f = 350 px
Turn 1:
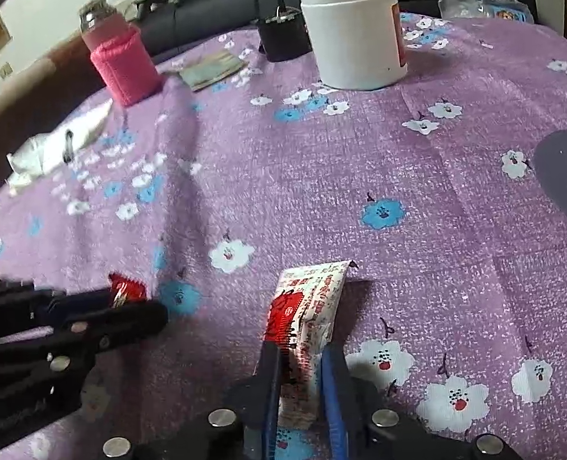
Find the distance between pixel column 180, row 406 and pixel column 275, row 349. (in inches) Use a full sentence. The direct distance between pixel column 180, row 406 and pixel column 275, row 349 works out to 2.5 in.
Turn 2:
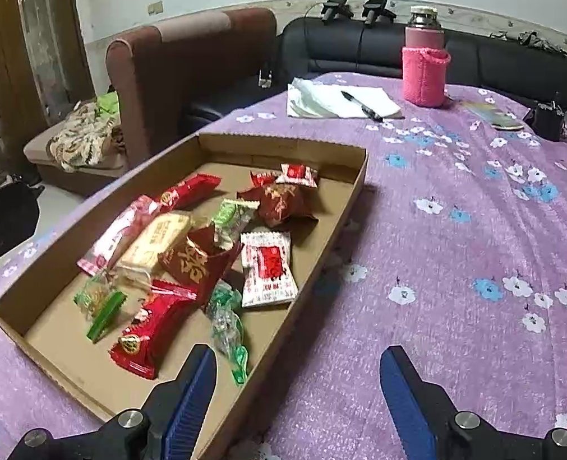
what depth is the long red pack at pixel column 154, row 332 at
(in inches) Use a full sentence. The distance from the camera to the long red pack at pixel column 154, row 332 comes out to 7.5 in.
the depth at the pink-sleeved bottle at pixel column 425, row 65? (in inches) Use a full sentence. The distance between the lens and the pink-sleeved bottle at pixel column 425, row 65 is 19.8 in.
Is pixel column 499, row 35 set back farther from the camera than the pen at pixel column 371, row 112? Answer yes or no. Yes.
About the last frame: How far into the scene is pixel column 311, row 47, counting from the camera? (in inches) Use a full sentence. Measured from the camera, pixel column 311, row 47 is 59.3 in away.
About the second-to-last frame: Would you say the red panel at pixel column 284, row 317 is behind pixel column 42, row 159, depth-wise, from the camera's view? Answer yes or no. No.
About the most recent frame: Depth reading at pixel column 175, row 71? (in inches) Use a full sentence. Measured from the camera, pixel column 175, row 71 is 51.3 in away.
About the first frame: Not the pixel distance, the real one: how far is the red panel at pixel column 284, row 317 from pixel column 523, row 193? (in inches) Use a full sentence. The distance of the red panel at pixel column 284, row 317 from pixel column 523, row 193 is about 5.8 in.
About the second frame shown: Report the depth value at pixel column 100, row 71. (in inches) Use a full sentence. The distance between the lens and pixel column 100, row 71 is 106.9 in.
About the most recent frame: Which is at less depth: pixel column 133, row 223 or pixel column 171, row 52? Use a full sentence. Comparing pixel column 133, row 223 and pixel column 171, row 52, the smaller distance from the camera belongs to pixel column 133, row 223.
